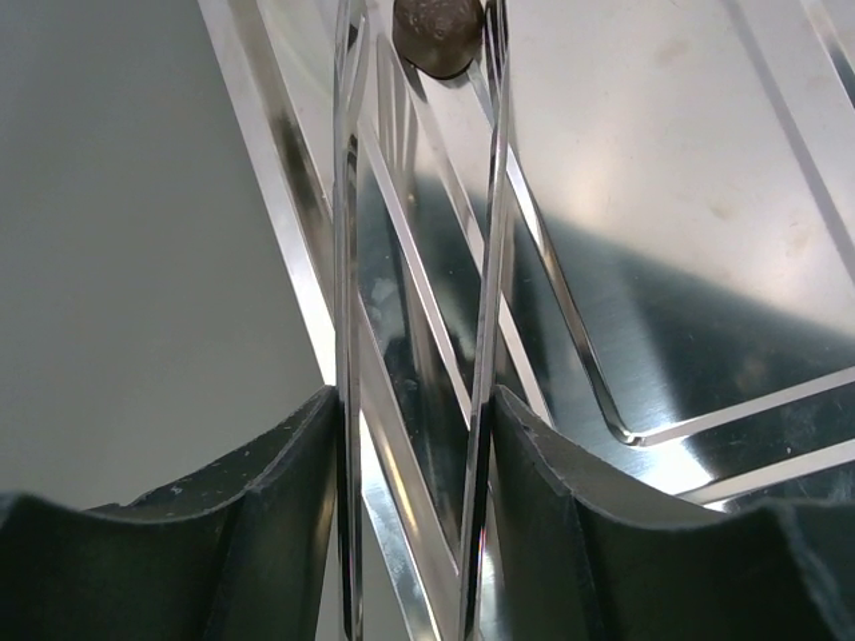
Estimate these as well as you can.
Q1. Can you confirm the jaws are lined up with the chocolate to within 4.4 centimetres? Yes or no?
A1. No.

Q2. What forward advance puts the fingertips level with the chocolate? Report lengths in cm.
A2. 10.7 centimetres.

